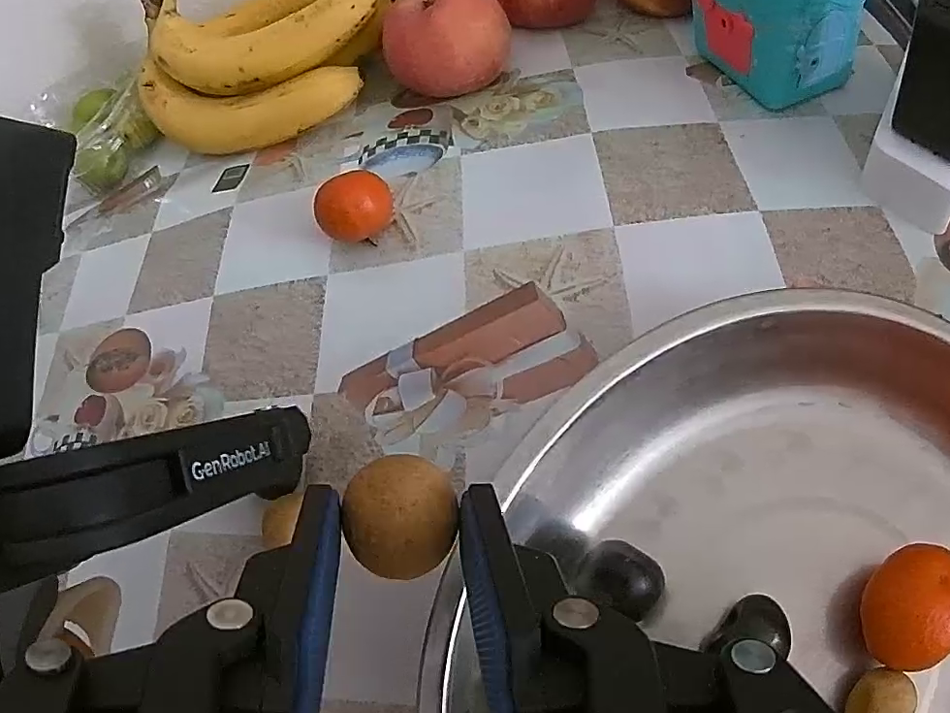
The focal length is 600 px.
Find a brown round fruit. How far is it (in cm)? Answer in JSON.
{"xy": [397, 516], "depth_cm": 11.4}
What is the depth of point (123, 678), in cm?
6.6
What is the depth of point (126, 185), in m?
0.412
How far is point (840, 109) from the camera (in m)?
0.225
